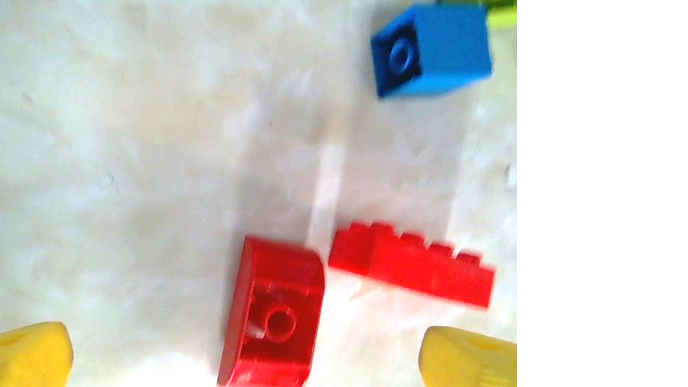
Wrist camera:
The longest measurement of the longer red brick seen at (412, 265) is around 70 millimetres.
